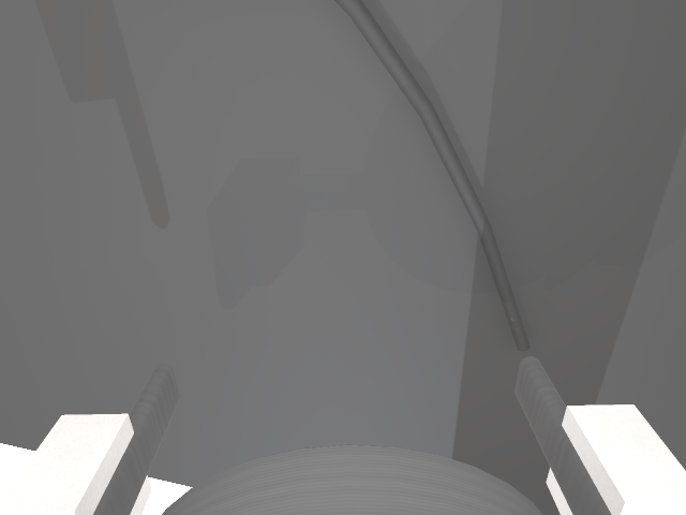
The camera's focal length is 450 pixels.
[request] What distance is the spot at 232,438 from the camera at?
[reply] 18.3 cm
[request] Depth of the spot at 312,297 from the viewer?
[reply] 15.5 cm
[request] Estimate the distance between the camera and the spot at 553,117.
[reply] 13.1 cm
